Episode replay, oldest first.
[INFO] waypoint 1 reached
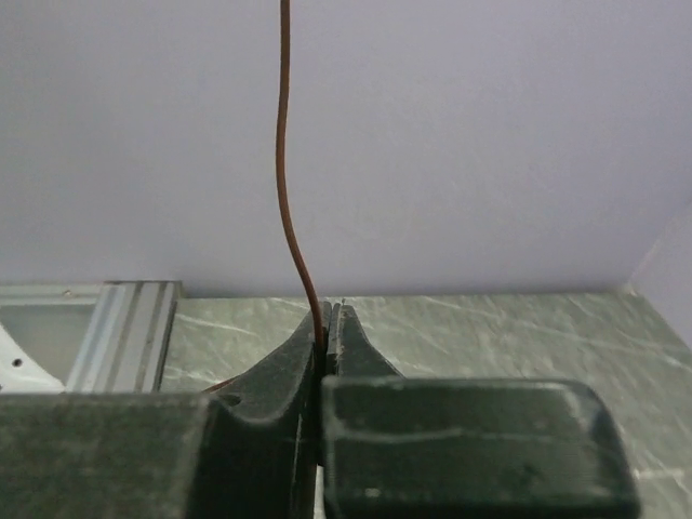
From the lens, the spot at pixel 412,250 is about 25.6 inches away.
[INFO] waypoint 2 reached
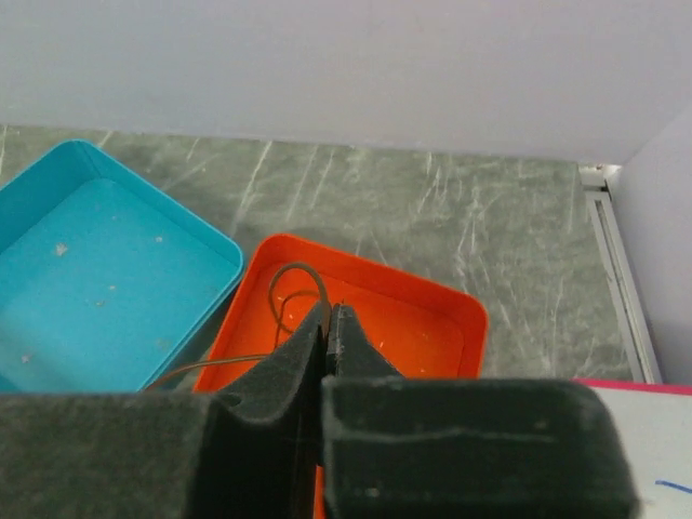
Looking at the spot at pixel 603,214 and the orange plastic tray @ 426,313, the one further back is the spot at pixel 603,214.
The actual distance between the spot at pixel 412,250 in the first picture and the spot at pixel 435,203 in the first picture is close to 3.1 inches.
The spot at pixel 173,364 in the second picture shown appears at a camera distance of 12.9 inches.
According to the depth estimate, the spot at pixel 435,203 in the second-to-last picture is 23.9 inches from the camera.
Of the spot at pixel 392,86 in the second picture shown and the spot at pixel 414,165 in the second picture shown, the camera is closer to the spot at pixel 392,86 in the second picture shown.
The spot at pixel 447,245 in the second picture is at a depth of 17.2 inches.
